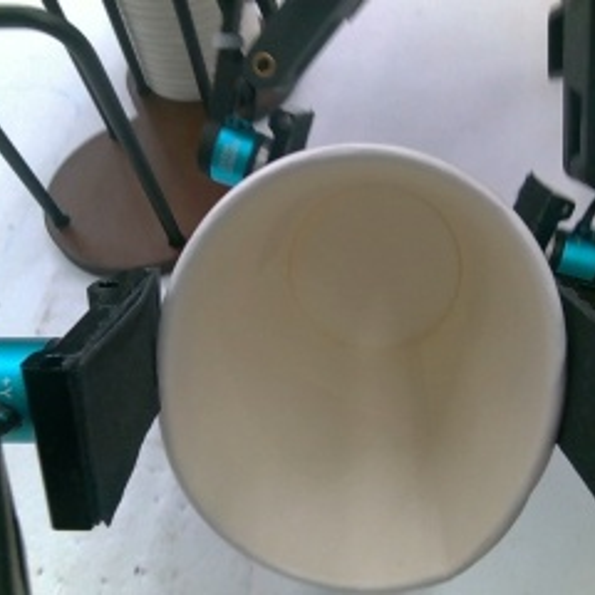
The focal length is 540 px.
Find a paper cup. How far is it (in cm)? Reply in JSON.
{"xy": [363, 345], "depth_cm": 12.2}
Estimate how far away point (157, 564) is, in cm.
19.6
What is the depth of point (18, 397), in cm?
7.7
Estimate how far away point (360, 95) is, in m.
0.318
